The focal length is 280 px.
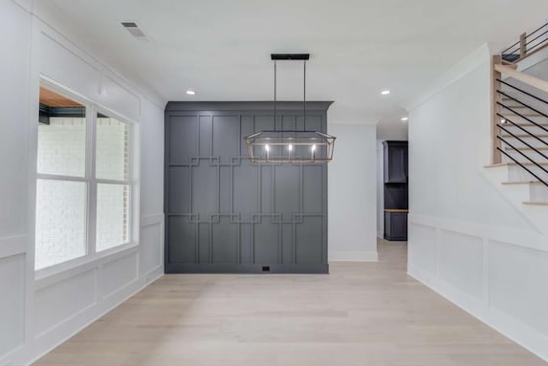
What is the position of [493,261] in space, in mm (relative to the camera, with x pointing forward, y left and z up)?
(2764, -2235, -796)

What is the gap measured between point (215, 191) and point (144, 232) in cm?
124

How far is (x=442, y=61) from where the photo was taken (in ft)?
10.4

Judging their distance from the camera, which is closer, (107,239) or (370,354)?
(370,354)

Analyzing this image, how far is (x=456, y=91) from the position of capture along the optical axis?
132 inches

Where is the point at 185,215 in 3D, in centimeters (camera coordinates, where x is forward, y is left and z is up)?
(480, 150, -55)

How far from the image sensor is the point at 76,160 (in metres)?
2.84

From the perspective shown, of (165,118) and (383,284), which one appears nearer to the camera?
(383,284)

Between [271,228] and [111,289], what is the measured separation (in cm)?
238

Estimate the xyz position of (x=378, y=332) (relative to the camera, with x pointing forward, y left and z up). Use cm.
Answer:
(266, -101, -144)

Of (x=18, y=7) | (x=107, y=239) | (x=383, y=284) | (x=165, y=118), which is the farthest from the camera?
(x=165, y=118)

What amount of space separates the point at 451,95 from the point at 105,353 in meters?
4.58

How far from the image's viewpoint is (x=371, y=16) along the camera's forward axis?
2.37 metres

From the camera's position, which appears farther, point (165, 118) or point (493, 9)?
point (165, 118)

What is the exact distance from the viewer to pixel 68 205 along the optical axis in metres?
2.75

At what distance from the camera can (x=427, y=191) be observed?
4113 mm

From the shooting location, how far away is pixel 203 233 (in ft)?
15.7

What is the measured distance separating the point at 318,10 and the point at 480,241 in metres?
2.85

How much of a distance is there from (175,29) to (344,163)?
399 cm

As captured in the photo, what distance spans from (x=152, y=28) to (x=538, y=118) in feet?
13.8

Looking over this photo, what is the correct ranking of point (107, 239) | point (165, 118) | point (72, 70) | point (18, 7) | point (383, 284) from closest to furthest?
point (18, 7) < point (72, 70) < point (107, 239) < point (383, 284) < point (165, 118)

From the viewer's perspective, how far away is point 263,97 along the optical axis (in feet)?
15.1

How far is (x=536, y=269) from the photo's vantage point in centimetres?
230
